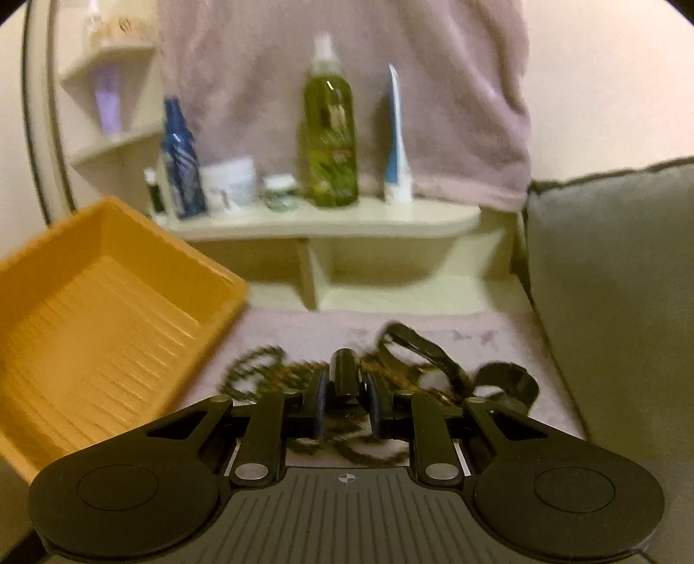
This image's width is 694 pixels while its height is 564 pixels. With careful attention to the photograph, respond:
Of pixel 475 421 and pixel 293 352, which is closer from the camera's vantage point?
pixel 475 421

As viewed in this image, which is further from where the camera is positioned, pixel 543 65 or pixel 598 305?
pixel 543 65

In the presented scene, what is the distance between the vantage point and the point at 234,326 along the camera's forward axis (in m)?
0.322

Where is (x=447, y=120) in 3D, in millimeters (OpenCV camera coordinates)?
(104, -179, 278)

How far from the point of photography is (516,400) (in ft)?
0.596

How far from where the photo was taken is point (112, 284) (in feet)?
0.939

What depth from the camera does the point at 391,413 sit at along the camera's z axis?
0.288 ft

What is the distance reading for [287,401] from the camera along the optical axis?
0.293 ft

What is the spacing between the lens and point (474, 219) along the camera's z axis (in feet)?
0.929

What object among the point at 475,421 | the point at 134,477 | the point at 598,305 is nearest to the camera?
the point at 134,477

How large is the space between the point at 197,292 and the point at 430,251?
269 millimetres

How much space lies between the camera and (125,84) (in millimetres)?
289

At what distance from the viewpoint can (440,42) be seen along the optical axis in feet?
0.751

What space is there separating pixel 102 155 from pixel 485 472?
53.9cm

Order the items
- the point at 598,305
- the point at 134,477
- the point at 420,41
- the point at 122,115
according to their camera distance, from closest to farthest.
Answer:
the point at 134,477 → the point at 598,305 → the point at 420,41 → the point at 122,115

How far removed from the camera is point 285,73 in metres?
0.279

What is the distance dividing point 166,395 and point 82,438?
0.099 meters

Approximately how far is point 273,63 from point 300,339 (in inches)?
11.48

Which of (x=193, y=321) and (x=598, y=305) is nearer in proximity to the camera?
(x=598, y=305)

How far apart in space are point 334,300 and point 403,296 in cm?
7.6

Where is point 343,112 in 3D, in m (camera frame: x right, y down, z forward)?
(0.000, -0.173, 0.266)

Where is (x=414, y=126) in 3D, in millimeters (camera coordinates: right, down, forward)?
(70, -174, 290)

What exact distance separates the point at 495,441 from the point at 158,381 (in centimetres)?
28.8
